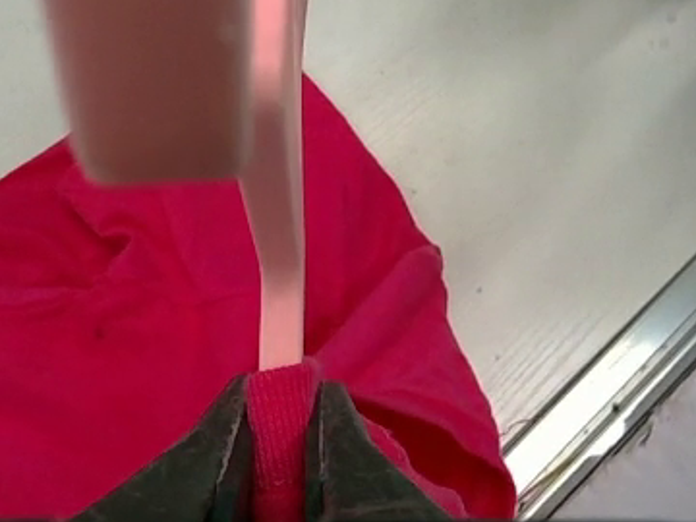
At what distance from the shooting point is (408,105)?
44.3 centimetres

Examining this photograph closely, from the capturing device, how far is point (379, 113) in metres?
0.44

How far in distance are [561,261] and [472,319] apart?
61 mm

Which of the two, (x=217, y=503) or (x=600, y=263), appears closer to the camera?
(x=217, y=503)

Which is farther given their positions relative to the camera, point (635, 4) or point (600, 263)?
point (635, 4)

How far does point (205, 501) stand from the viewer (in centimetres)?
8.3

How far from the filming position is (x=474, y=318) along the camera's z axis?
42.1 cm

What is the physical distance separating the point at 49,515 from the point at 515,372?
25.3 cm

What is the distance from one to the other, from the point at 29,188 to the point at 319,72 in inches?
6.81

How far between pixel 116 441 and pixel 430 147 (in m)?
0.23

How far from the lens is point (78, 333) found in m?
0.38

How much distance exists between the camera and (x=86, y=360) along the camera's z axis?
1.235 ft

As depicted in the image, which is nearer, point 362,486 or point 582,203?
point 362,486

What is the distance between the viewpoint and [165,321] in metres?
0.38

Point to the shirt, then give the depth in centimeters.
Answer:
(43, 333), 37.7 centimeters

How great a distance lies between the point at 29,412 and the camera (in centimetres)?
36.9

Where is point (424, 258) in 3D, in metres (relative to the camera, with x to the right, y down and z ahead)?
(0.039, -0.001, 0.395)

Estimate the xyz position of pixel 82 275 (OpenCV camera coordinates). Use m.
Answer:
(-0.139, 0.008, 0.393)
